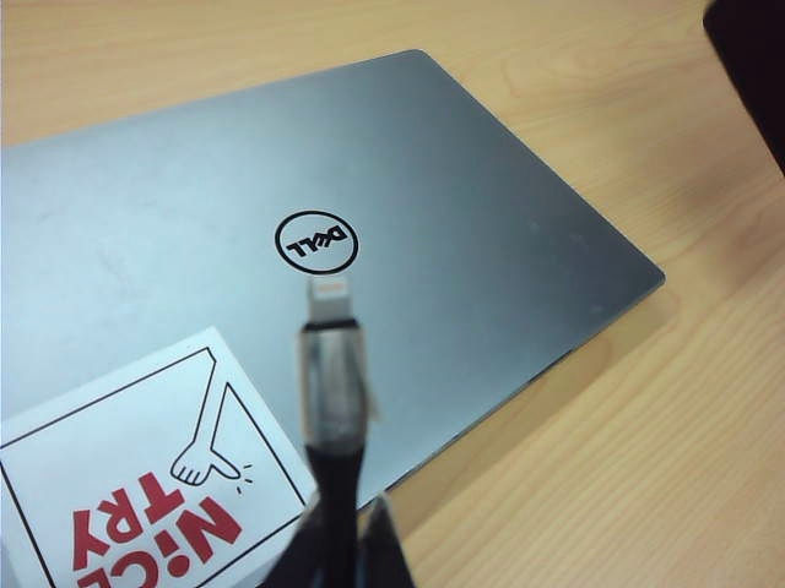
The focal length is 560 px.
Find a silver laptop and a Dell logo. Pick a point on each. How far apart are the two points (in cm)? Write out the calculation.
Silver laptop: pixel (156, 227), depth ≈ 25.3 cm
Dell logo: pixel (317, 244), depth ≈ 26.9 cm
Offset across the image ≈ 7.0 cm
Depth offset = 26.9 - 25.3 = 1.6 cm
Distance = √(offset across the image² + depth offset²) = √(7.0² + 1.6²) = 7.2 cm
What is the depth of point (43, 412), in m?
0.197
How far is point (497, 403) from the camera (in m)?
0.243
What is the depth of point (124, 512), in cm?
18.5
